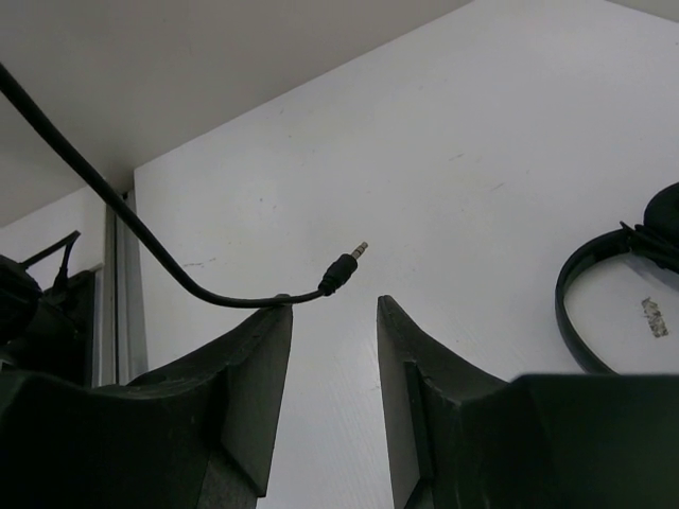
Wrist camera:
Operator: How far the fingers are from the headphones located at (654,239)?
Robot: 27.1 cm
